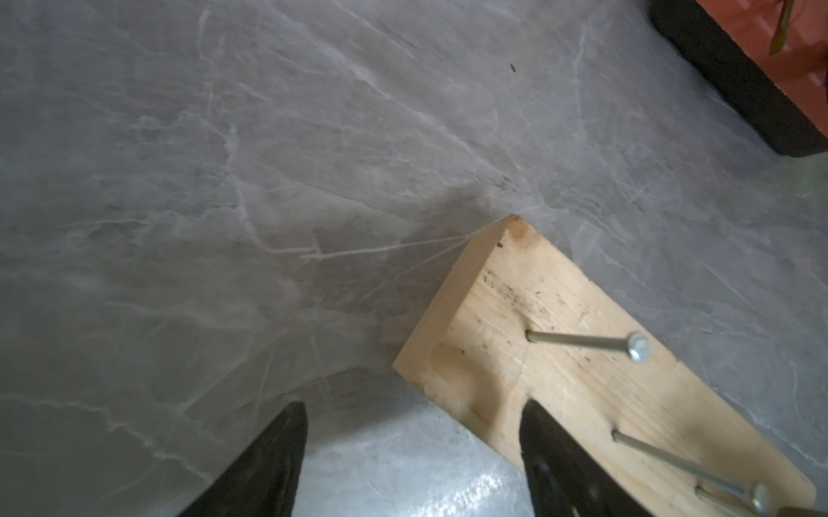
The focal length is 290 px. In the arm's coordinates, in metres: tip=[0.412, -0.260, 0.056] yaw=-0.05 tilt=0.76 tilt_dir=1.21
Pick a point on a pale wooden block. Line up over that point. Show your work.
Pale wooden block: at (560, 358)
Where the gripper would land: (387, 394)
Error right in the image ≈ 0.063 m
Error up in the image ≈ 0.016 m
Image right, in the arm's axes = (cos(yaw), sin(yaw)) = (cos(-0.05), sin(-0.05)) = (0.999, -0.050)
Image up, in the arm's axes = (-sin(yaw), cos(yaw)) = (0.050, 0.999)
Move = error right × image right + error up × image up = 0.063 × (0.999, -0.050) + 0.016 × (0.050, 0.999) = (0.064, 0.013) m
Goal = tip + move = (0.412, -0.260) + (0.064, 0.013) = (0.476, -0.247) m
Length of the move = √(0.064² + 0.013²) = 0.065 m
Lined up before moving (within 0.02 m)? 0.065 ≥ 0.02, so no
